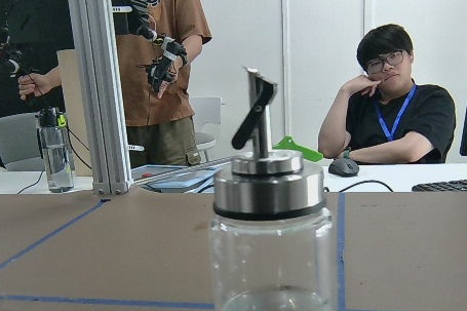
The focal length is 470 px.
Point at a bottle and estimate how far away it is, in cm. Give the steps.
Position in the image: (51, 122)
Opposite edges: (42, 151), (69, 147)
Apparent size = √((69 - 42)² + (151 - 147)²) = 27 px
Real size ≈ 7.4 cm
Depth = focal length · real size / apparent size = 470 · 7.4 / 27 = 128.8 cm
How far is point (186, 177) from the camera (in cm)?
128.1
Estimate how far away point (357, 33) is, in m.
2.495
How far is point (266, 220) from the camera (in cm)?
19.9
